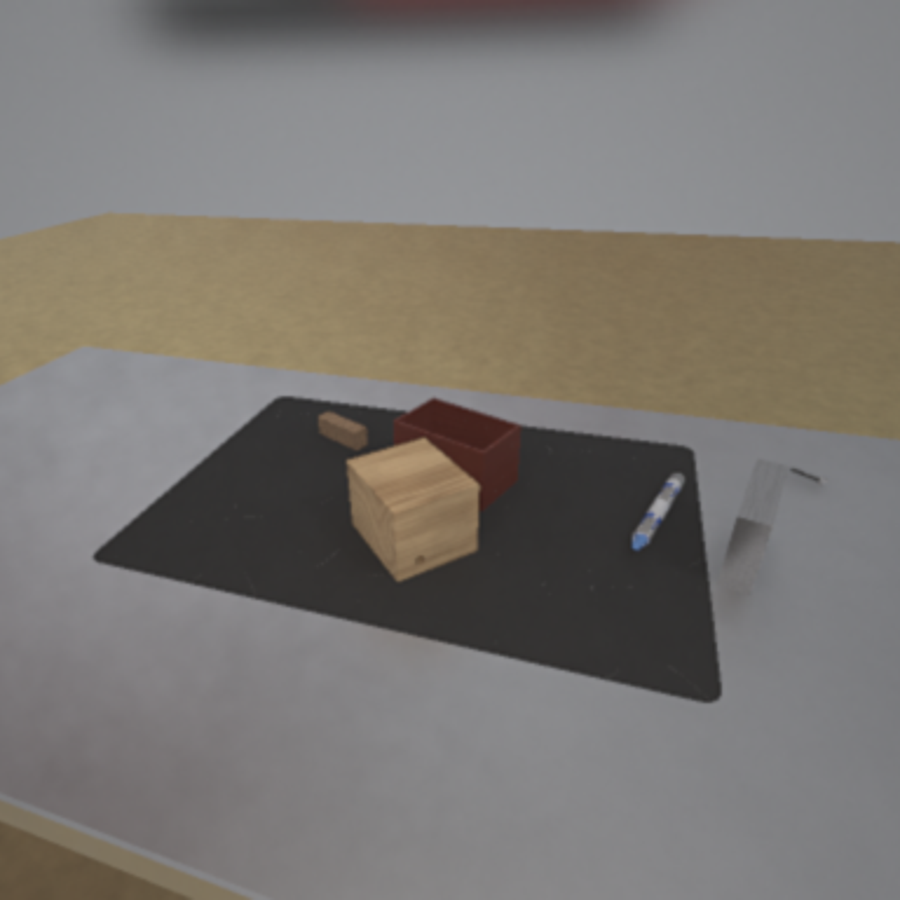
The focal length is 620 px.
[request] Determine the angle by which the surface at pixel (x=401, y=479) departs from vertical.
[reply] 90 degrees
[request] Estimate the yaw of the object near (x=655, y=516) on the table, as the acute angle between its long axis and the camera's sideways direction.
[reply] 58 degrees
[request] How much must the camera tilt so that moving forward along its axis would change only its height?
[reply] 60 degrees
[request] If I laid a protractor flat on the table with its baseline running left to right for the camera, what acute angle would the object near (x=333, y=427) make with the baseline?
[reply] 39 degrees
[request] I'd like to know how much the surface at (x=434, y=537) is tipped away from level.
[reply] 90 degrees
